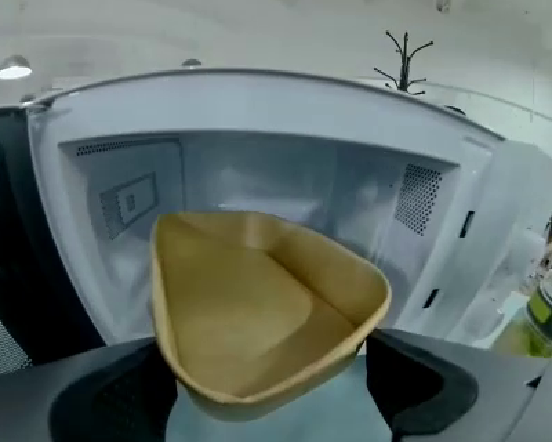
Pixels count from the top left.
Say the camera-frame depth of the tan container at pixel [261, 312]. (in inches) About 5.1 in.
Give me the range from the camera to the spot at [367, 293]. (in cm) I'd say 11.8 cm.
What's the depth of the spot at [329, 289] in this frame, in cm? Roughly 13.7 cm from the viewpoint.
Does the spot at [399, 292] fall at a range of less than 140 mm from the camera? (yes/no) no
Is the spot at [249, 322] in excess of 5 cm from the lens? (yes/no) yes
